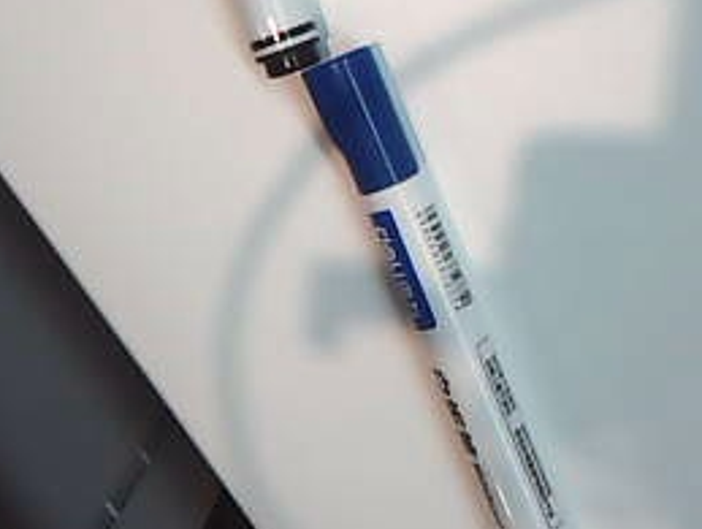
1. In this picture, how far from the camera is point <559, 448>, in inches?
About 11.6 inches from the camera.
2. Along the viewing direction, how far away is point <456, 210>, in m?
Looks like 0.282 meters.
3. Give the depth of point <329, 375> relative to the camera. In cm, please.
The camera is 29.9 centimeters from point <329, 375>.
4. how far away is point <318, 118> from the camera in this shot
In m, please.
Depth: 0.282 meters.
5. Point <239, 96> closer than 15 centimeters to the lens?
No.
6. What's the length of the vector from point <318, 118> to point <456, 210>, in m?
Around 0.038 meters, point to point.
